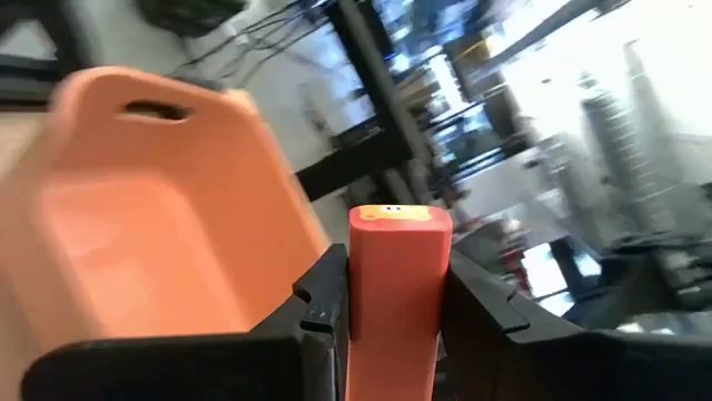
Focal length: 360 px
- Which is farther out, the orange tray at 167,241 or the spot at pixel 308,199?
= spot at pixel 308,199
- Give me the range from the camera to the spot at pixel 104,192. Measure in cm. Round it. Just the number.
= 20
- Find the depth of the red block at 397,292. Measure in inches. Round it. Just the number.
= 3
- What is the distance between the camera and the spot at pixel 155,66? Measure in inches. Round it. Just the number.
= 67
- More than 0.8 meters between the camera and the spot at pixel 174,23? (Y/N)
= Y
